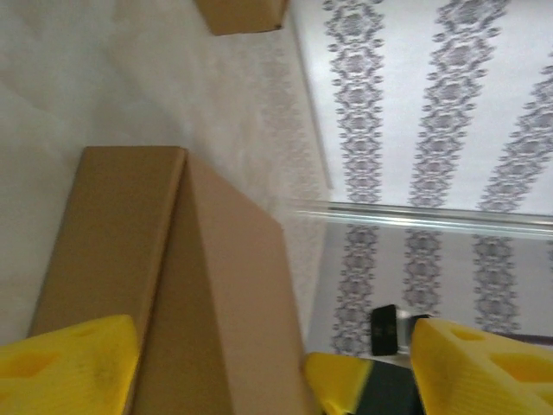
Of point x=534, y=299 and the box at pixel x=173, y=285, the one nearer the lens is the box at pixel x=173, y=285.
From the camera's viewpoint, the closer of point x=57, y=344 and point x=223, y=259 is point x=57, y=344.
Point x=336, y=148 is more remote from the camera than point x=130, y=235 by 0.51 meters.
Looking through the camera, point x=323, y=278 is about 0.76 meters away.
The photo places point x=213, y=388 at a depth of 0.12 meters.
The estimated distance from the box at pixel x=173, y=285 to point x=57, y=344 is 0.05 meters.
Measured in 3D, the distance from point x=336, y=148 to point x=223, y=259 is 0.54 meters.
